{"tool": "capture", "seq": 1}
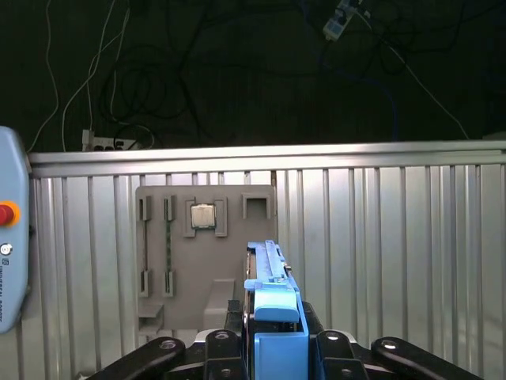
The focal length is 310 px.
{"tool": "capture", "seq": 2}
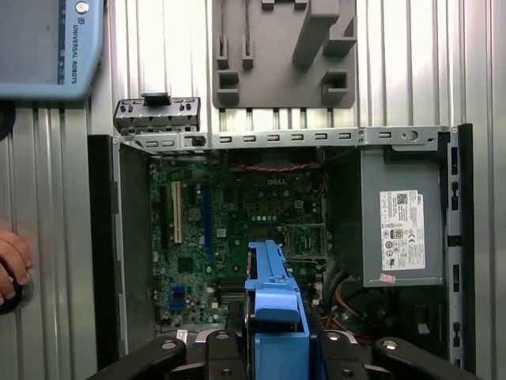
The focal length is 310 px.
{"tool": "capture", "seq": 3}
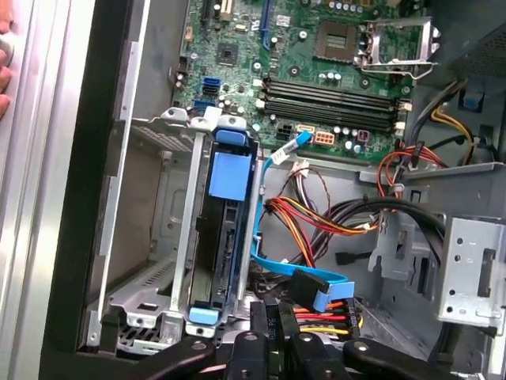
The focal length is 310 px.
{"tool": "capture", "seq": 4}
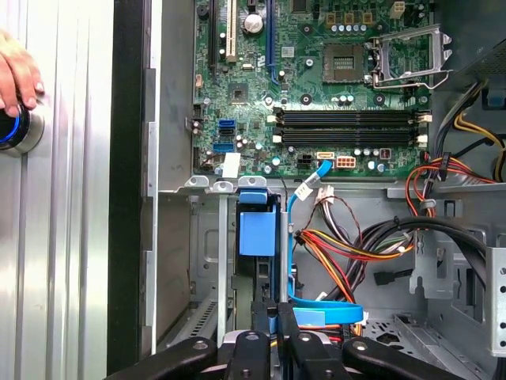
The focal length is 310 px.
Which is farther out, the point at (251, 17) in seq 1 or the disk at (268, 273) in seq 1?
the point at (251, 17) in seq 1
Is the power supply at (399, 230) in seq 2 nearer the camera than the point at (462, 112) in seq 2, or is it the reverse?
the power supply at (399, 230) in seq 2
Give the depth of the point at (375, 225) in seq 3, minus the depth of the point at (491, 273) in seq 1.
-201 millimeters
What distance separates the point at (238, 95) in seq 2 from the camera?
428 millimeters
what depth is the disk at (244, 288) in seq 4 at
194 millimeters
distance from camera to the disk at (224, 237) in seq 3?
189 millimeters
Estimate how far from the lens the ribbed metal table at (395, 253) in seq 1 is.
484 millimeters
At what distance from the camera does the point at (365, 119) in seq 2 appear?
463 millimeters
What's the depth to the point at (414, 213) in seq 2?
304 millimeters
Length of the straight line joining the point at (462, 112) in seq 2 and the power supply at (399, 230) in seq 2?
280 millimeters
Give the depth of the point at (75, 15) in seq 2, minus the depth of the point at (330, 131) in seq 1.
-897 millimeters
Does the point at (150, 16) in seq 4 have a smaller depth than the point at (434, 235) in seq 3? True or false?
true
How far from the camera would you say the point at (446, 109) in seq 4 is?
324 millimeters
